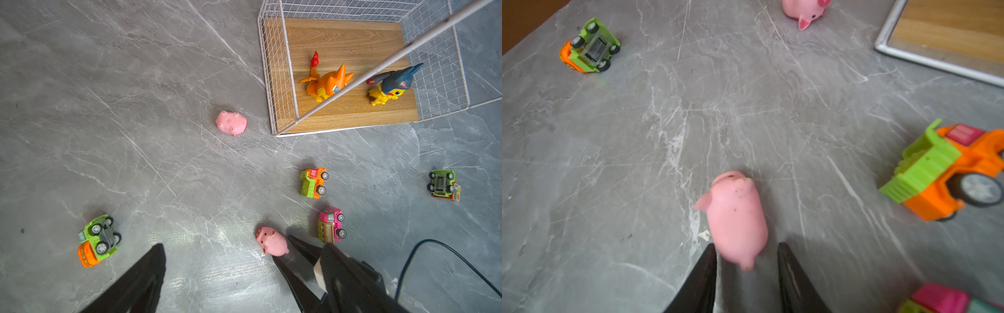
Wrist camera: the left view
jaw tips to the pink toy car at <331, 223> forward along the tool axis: 13.3 centimetres
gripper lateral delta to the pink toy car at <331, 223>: right by 13.6 centimetres
